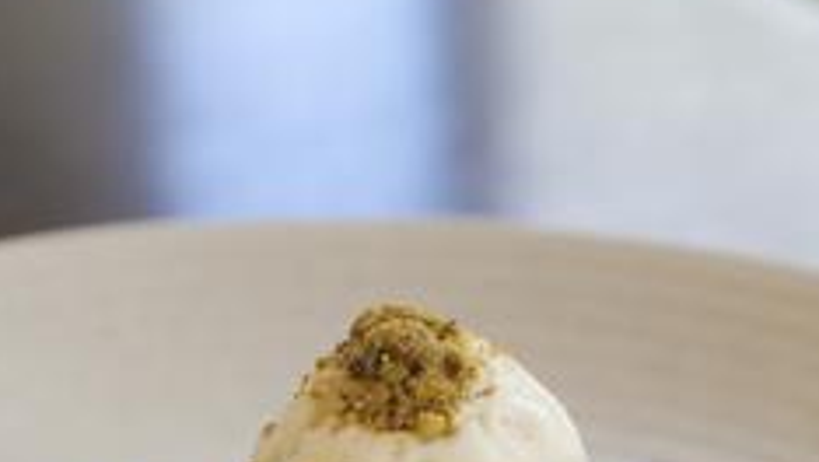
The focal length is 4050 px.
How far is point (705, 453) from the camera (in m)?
0.599
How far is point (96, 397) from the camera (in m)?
0.606
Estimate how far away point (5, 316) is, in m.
0.610
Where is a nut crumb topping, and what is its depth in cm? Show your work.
Pixel: (400, 372)
Endpoints: (306, 383), (481, 362)
Size in pixels = sqrt((481 - 306)**2 + (383 - 362)**2) = 176 px
True size ~ 2.2 cm
Depth = focal length * true size / size in pixels = 4050 * 2.2 / 176 = 50.6 cm
